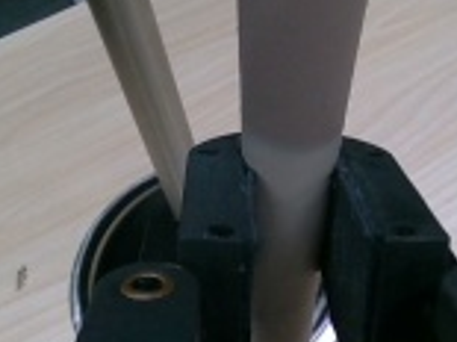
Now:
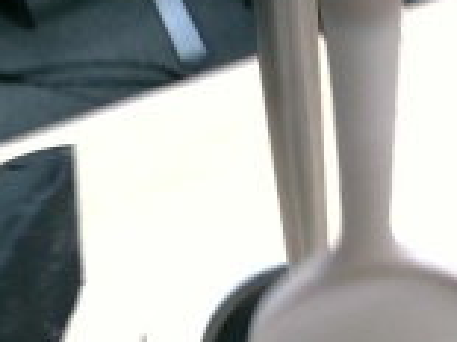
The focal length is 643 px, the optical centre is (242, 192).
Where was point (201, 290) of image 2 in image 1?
[80, 215]
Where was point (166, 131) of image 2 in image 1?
[40, 62]
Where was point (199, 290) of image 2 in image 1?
[80, 215]
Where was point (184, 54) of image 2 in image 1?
hidden
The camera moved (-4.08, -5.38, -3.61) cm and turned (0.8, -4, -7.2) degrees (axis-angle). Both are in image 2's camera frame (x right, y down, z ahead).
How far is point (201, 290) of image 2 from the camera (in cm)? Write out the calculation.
In image 1: (80, 215)
Lens distortion: small
With the camera's turn undone = (80, 215) rotated by (-0.8, 4, 7.2) degrees = (125, 206)
Parallax in y = 206 - 290 = -84 px
Pixels from centre = 206 - 192 = 14 px
Depth = (focal length * move down - pixels from centre * move ahead) / parallax = (643 * (-5.38) - 14 * (-3.61)) / (-84) = (-3459.34 - (-50.54)) / (-84) = -3408.8 / (-84) = 40.6 cm
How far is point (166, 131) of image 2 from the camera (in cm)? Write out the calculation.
In image 1: (40, 62)
Lens distortion: small
With the camera's turn undone = (40, 62) rotated by (-0.8, 4, 7.2) degrees = (106, 53)
Parallax in y = 53 - 131 = -78 px
Pixels from centre = 53 - 192 = -139 px
Depth = (focal length * move down - pixels from centre * move ahead) / parallax = (643 * (-5.38) - (-139) * (-3.61)) / (-78) = (-3459.34 - 501.79) / (-78) = -3961.13 / (-78) = 50.8 cm
